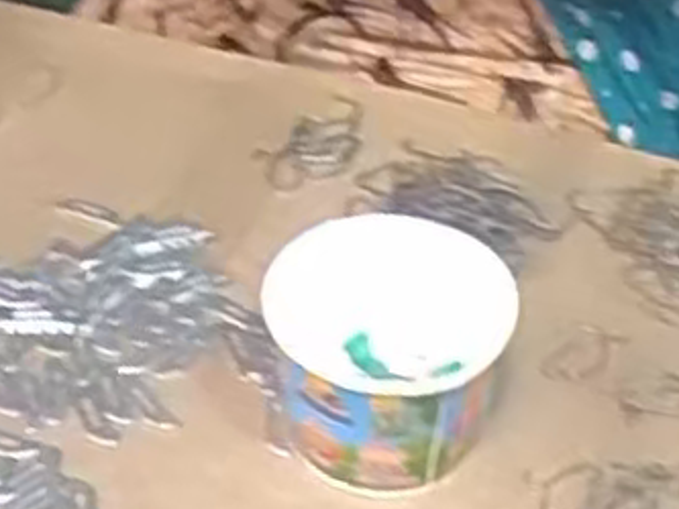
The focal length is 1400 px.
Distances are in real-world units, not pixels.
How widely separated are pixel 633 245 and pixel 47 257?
272 millimetres

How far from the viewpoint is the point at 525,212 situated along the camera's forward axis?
67.5 centimetres

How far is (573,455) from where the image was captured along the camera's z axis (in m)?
0.570

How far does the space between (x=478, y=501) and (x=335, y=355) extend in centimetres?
9.2

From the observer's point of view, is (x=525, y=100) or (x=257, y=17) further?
(x=257, y=17)

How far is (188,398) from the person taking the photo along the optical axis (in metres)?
0.591

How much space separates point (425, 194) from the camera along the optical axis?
67.7 cm

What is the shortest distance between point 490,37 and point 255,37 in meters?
0.163

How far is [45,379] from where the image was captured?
0.597 m

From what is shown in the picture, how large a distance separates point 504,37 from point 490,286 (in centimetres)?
29.6

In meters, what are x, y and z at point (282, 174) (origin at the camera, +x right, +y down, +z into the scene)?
(-0.028, -0.040, 0.699)

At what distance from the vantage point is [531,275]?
25.53 inches

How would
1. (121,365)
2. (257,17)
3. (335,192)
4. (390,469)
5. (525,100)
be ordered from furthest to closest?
(257,17), (525,100), (335,192), (121,365), (390,469)

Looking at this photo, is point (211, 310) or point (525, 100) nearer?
point (211, 310)

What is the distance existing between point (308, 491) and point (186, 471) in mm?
51

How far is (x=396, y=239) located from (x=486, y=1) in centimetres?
29.3

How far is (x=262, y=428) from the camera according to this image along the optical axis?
1.900ft

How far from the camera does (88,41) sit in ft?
2.513

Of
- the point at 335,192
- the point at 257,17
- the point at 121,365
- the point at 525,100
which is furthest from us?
the point at 257,17

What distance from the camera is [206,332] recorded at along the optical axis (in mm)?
618

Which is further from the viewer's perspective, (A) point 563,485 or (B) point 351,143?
(B) point 351,143

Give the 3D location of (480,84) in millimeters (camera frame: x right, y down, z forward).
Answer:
(82, -98, 815)

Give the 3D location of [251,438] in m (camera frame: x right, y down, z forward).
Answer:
(-0.036, 0.076, 0.577)
